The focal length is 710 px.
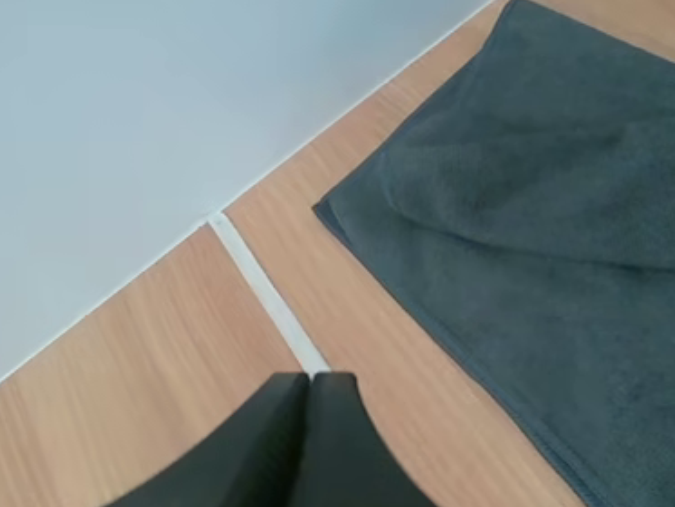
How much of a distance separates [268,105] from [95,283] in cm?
15.3

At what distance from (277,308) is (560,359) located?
0.523ft

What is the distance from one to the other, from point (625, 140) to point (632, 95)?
29mm

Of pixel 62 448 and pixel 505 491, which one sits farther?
pixel 62 448

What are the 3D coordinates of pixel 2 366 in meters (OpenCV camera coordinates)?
(-0.206, 0.069, 0.453)

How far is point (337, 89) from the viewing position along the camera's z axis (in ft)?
1.389

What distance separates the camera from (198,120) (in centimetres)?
38.2

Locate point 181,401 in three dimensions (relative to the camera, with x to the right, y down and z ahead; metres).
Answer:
(-0.087, 0.083, 0.411)

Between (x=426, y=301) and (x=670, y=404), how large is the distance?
12.9 centimetres

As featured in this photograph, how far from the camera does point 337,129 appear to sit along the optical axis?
0.441 meters

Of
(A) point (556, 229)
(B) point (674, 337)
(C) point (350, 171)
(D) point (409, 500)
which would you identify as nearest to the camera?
(D) point (409, 500)

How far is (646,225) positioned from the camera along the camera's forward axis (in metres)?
0.345

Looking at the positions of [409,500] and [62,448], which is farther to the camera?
[62,448]

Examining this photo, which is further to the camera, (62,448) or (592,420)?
(62,448)

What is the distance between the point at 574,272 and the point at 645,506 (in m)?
0.113

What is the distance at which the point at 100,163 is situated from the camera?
369mm

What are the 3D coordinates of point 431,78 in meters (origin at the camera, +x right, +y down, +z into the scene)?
(0.059, -0.108, 0.430)

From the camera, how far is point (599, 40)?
1.279 ft

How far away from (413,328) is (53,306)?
0.218 meters

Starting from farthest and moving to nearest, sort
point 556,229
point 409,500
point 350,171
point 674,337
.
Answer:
point 350,171 > point 556,229 > point 674,337 > point 409,500

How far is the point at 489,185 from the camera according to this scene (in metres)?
0.386

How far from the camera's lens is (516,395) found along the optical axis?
34.2 cm

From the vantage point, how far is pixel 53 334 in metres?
0.455
